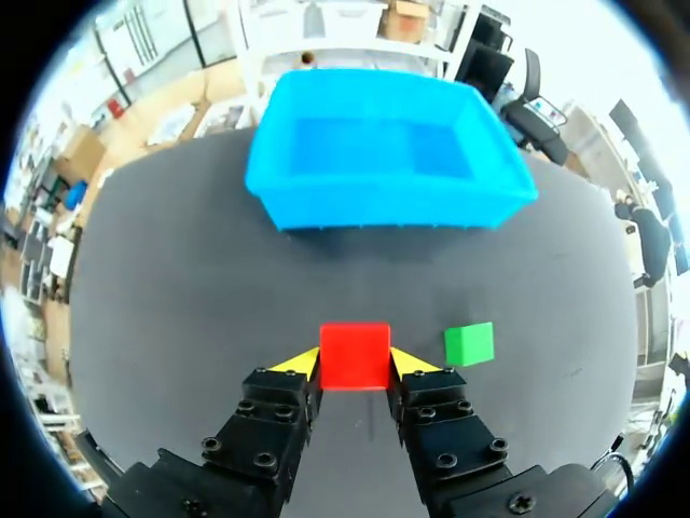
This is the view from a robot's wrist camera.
### how far the spot at pixel (320,323) from the spot at pixel (354,280)
A) 1.7 inches B) 0.9 inches C) 0.4 inches
A) 1.7 inches

### Calculate the distance from the spot at pixel (397,271) to the spot at pixel (394,275).
0.2 inches

### Estimate the distance between the camera and the spot at pixel (397,271).
A) 7.4 inches B) 4.5 inches
A) 7.4 inches

### Please report how much more distance separates the camera from the spot at pixel (363,150) than from the spot at pixel (394,275).
A) 0.7 inches B) 0.3 inches C) 1.4 inches D) 3.0 inches
C) 1.4 inches

### The spot at pixel (164,215) vs the spot at pixel (401,383), which is nearer the lens?
A) the spot at pixel (164,215) B) the spot at pixel (401,383)
B) the spot at pixel (401,383)

### Compute the depth of the spot at pixel (354,280) in camera coordinates.
A) 7.2 inches B) 4.2 inches C) 12.5 inches
A) 7.2 inches

### Work out how far the spot at pixel (320,323) is from the camera's viewpoint.
A) 54.8 inches B) 13.5 inches C) 6.7 inches D) 27.2 inches
C) 6.7 inches

